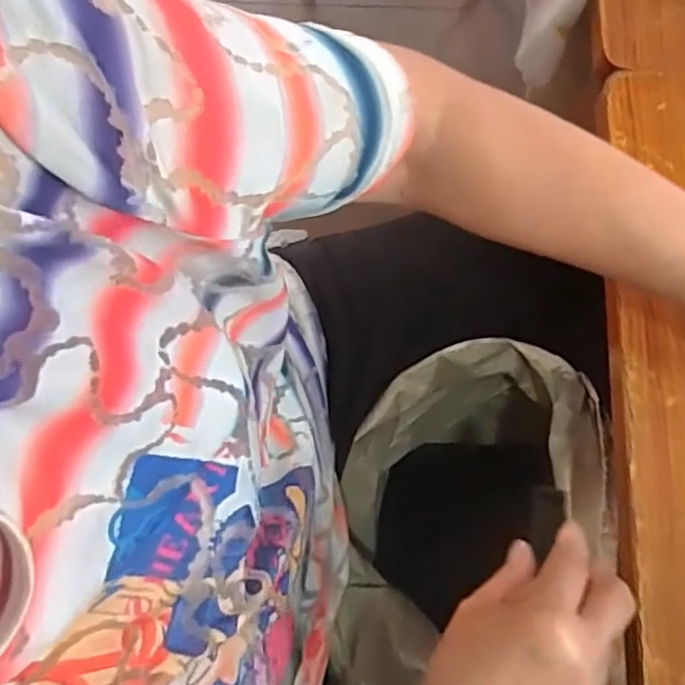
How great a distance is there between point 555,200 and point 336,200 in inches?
4.50

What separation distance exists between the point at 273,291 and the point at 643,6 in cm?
37.0

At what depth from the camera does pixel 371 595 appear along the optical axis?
1.927 feet

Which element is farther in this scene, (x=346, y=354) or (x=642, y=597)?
(x=346, y=354)

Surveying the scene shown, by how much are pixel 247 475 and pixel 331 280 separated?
0.899ft

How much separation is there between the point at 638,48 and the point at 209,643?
461mm

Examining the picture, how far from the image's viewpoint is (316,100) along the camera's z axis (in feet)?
0.807

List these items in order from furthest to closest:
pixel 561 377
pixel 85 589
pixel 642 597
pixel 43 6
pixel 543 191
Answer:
pixel 561 377 > pixel 642 597 > pixel 543 191 > pixel 85 589 > pixel 43 6

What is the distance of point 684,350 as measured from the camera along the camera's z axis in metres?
0.403

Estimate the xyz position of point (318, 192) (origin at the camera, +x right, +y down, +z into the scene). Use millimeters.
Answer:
(-10, -68, 274)

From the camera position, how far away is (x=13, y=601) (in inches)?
7.81

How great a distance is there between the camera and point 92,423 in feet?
0.808

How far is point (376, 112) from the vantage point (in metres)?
0.270

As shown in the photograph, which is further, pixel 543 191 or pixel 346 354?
pixel 346 354

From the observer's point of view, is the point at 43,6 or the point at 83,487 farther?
the point at 83,487

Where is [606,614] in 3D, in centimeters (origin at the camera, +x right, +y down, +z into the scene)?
(14.1, 13.7, 35.8)

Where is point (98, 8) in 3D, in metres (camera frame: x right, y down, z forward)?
(-0.074, -0.103, 0.187)

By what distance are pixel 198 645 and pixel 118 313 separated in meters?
0.135

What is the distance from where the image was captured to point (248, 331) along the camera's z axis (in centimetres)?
36.2

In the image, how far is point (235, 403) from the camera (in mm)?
299

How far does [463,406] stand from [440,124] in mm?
422

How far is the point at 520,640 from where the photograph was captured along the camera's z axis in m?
0.346

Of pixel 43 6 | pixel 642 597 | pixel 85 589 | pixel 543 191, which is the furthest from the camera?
pixel 642 597
